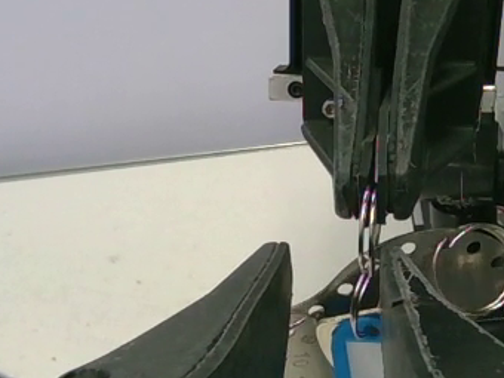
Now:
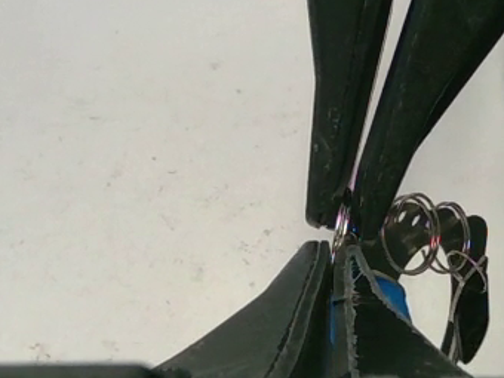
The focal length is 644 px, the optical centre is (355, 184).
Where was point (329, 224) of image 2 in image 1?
moved
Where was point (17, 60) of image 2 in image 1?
out of view
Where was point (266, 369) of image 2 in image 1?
on the gripper
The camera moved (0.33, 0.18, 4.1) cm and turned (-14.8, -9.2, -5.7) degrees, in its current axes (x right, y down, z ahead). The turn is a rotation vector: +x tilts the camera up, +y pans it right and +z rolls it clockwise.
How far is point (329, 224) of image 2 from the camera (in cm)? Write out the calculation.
Same point in image 1: it moved, so can't triangulate
Estimated depth ≈ 16.0 cm
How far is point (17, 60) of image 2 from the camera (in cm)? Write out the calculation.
Same point in image 1: out of view, so can't triangulate
Estimated depth ≈ 73.7 cm
